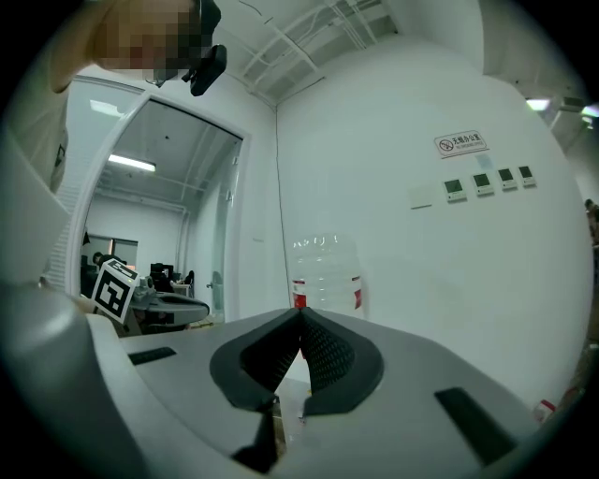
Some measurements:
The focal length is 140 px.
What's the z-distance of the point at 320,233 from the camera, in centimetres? 76 cm
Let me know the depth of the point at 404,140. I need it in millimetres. 506 mm
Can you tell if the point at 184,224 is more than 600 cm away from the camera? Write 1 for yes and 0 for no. 0
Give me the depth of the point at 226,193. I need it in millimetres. 1005 mm
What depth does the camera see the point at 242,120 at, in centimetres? 106 cm
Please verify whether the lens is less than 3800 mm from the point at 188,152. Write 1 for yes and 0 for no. 1
